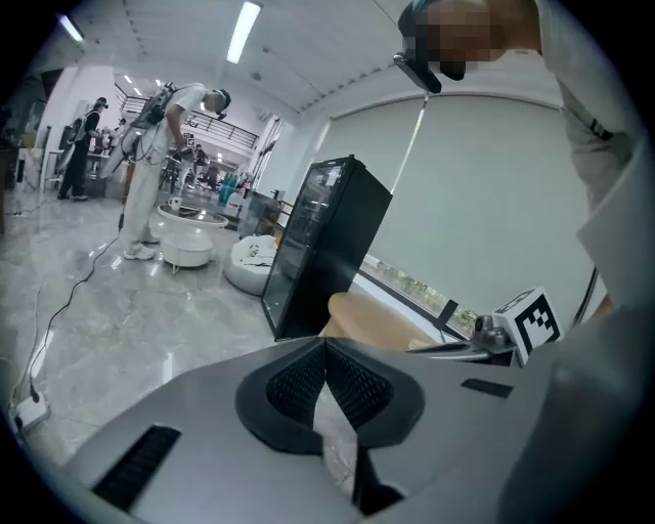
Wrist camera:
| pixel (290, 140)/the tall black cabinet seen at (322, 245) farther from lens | Pixel (290, 140) |
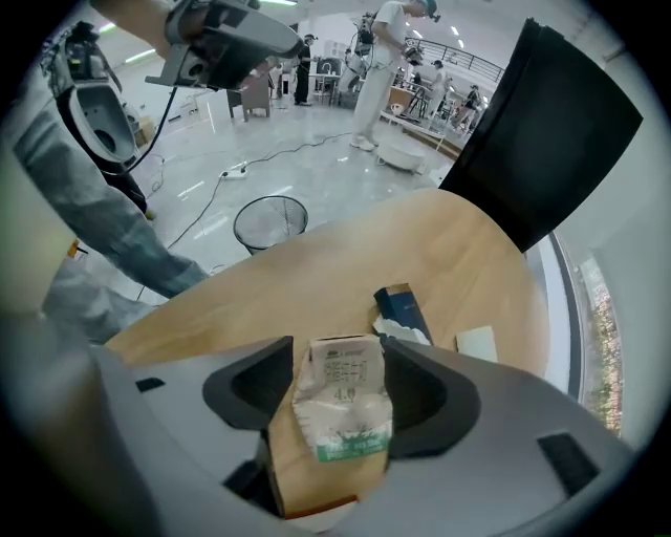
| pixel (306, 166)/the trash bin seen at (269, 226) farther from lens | Pixel (306, 166) |
